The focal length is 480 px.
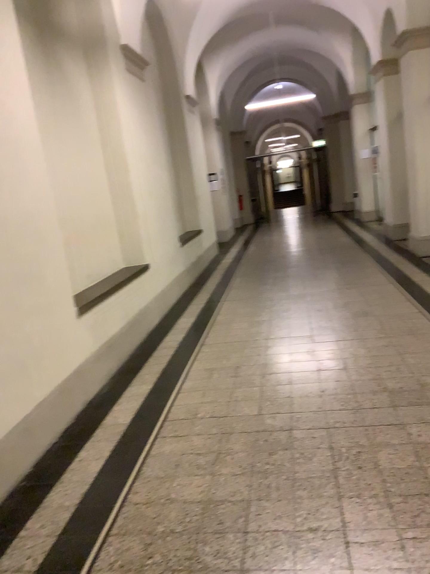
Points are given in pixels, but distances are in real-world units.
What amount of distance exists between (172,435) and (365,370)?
1.44 meters

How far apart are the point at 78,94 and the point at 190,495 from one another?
367 centimetres

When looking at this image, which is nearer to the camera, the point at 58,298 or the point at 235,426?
the point at 235,426

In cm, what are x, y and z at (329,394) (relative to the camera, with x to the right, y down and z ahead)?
(75, 74, 308)

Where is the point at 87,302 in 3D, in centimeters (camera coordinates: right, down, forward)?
(-97, 17, 366)

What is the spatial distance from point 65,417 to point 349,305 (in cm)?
307

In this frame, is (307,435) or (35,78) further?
(35,78)

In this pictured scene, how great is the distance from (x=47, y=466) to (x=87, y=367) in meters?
0.89

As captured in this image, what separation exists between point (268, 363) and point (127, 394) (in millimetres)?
1113

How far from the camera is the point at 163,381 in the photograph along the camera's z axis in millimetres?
3703

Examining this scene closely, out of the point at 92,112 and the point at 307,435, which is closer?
the point at 307,435

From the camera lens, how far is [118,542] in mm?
2033

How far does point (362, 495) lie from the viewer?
6.86 ft

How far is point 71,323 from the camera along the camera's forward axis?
333 centimetres

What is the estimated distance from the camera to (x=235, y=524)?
204 cm

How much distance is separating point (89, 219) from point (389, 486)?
10.9 feet

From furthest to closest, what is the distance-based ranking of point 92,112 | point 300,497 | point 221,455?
point 92,112, point 221,455, point 300,497

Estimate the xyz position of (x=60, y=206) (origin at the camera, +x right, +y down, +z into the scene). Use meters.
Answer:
(-1.19, -0.58, 3.70)

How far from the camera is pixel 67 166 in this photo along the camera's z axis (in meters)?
4.03

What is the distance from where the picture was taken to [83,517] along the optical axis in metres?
2.22

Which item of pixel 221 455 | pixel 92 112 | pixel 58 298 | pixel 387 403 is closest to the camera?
pixel 221 455

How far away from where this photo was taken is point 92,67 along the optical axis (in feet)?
16.0

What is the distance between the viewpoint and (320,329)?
4.35 m
